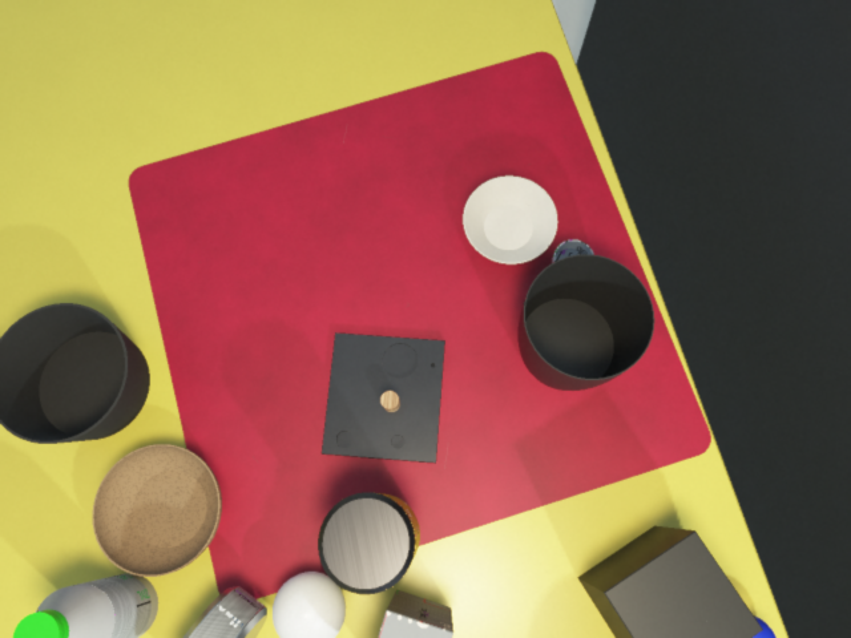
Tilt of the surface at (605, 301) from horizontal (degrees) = 84
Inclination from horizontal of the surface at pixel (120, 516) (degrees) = 42
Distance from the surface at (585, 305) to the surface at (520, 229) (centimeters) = 9.1
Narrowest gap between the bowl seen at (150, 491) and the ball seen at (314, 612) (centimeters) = 6.8
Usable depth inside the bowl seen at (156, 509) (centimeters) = 3.0
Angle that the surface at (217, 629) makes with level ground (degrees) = 30
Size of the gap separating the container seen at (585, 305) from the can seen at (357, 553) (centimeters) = 14.7
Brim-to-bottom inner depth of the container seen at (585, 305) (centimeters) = 9.7
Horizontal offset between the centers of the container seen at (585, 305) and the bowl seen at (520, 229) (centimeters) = 11.9
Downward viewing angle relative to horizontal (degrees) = 75
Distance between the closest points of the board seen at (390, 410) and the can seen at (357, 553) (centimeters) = 2.9
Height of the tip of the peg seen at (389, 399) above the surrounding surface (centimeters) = 2.2
